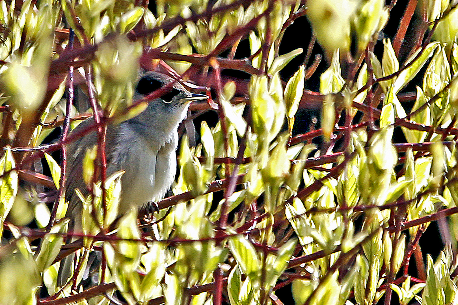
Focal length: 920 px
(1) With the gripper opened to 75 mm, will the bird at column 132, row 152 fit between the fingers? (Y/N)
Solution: Y
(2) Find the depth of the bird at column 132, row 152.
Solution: 18.3 in
